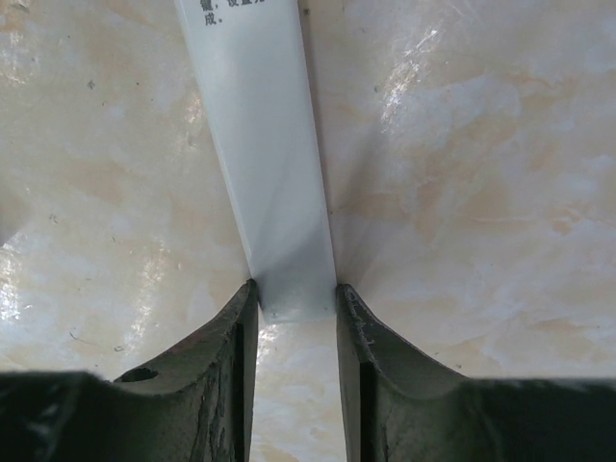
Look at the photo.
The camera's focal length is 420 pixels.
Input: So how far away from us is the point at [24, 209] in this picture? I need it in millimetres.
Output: Around 132 millimetres.
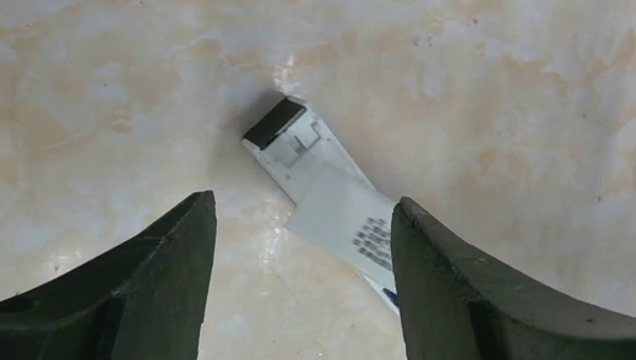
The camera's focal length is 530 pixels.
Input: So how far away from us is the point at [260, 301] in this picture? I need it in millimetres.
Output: Around 248 millimetres.
